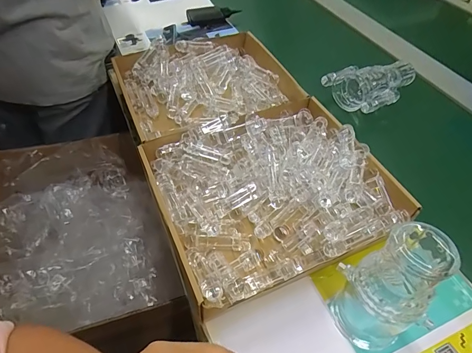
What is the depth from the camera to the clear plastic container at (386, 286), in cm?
34.6
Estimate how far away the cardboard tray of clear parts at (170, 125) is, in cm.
66.3
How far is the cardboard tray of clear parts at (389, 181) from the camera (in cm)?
49.5
